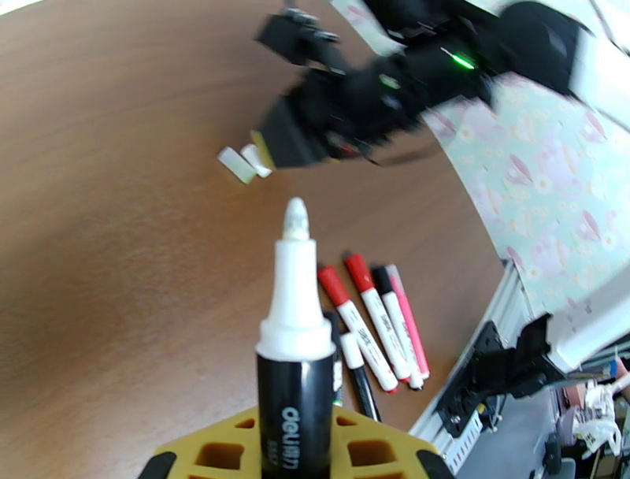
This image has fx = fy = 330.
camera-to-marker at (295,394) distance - 5.5 centimeters
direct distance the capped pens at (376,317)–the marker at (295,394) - 27.5 centimeters
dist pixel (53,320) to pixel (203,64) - 30.2 centimeters
